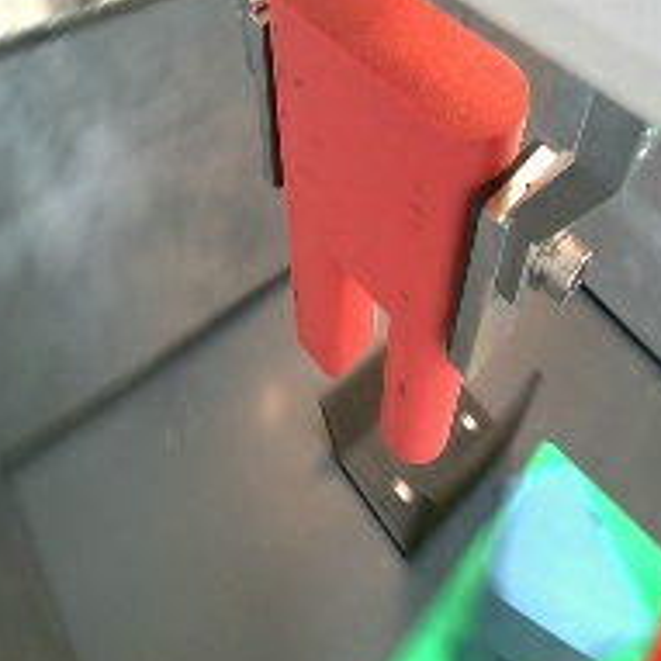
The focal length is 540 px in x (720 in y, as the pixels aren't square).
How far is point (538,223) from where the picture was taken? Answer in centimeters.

approx. 10.0 cm

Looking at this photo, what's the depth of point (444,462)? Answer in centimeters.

approx. 42.1 cm

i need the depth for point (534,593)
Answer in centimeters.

approx. 22.8 cm

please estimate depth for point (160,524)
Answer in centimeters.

approx. 39.1 cm

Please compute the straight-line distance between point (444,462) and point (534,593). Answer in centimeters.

approx. 19.4 cm

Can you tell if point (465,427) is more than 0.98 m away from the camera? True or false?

false

